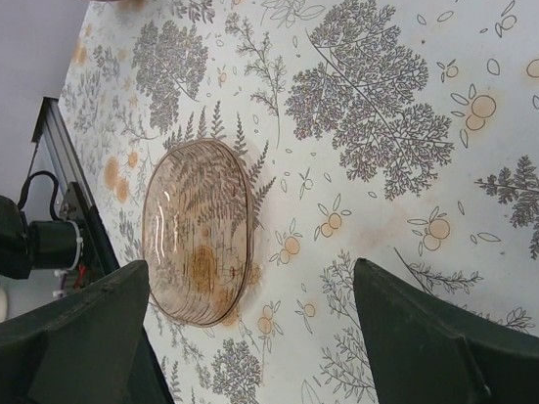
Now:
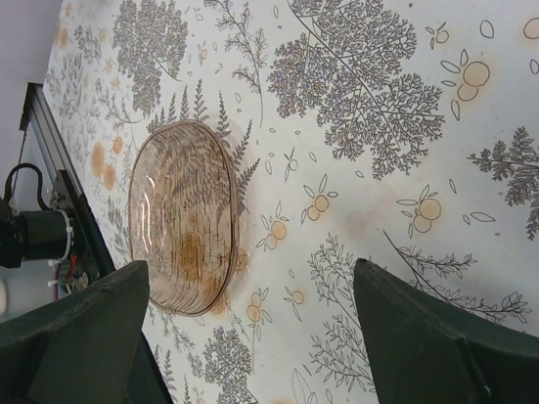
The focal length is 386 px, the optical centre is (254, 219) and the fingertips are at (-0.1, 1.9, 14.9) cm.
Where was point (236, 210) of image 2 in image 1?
[251, 225]
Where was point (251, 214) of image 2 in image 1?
[265, 230]
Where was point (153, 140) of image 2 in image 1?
[170, 156]
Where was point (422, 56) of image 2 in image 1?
[433, 88]
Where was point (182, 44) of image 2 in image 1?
[202, 67]
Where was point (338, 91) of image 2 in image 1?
[354, 117]
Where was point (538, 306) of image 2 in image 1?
out of view
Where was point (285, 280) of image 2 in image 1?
[297, 293]
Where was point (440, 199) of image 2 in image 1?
[449, 219]
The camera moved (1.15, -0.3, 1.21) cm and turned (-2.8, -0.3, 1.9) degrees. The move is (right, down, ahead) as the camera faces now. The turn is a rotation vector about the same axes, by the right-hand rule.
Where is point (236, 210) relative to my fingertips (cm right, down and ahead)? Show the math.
Same point in image 1: (251, 225)
Lens distortion: small
Corrected for the turn = (251, 225) rotated by (2.8, 0.3, -1.9) degrees = (253, 206)
Shift in x = 253 - 236 = 17 px
Pixels from centre = 253 - 254 = -1 px
Depth = (focal length * move right - pixels from centre * move ahead) / shift = (386 * 1.15 - (-1) * 1.21) / 17 = (443.9 - (-1.21)) / 17 = 445.11 / 17 = 26.2 cm
Right of the camera = (x - centre x) * depth / focal length = (236 - 254) * 26.2 / 386 = -1.2 cm
Down from the camera = (y - centre y) * depth / focal length = (210 - 219) * 26.2 / 386 = -0.6 cm
Offset = (right, down, depth) - fingertips = (-1.2, -0.6, 26.2) - (-0.1, 1.9, 14.9) = (-1.1, -2.5, 11.3) cm
Between the fingers? no
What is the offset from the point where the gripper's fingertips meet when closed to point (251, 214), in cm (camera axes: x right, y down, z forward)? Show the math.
Same point in image 1: (265, 230)
Lens distortion: small
Corrected for the turn = (265, 230) rotated by (2.8, 0.3, -1.9) degrees = (267, 211)
Shift in x = 267 - 251 = 16 px
Pixels from centre = 267 - 254 = 13 px
Depth = (focal length * move right - pixels from centre * move ahead) / shift = (386 * 1.15 - 13 * 1.21) / 16 = (443.9 - 15.73) / 16 = 428.17 / 16 = 26.8 cm
Right of the camera = (x - centre x) * depth / focal length = (251 - 254) * 26.8 / 386 = -0.2 cm
Down from the camera = (y - centre y) * depth / focal length = (214 - 219) * 26.8 / 386 = -0.3 cm
Offset = (right, down, depth) - fingertips = (-0.2, -0.3, 26.8) - (-0.1, 1.9, 14.9) = (-0.1, -2.2, 11.9) cm
Between the fingers? no
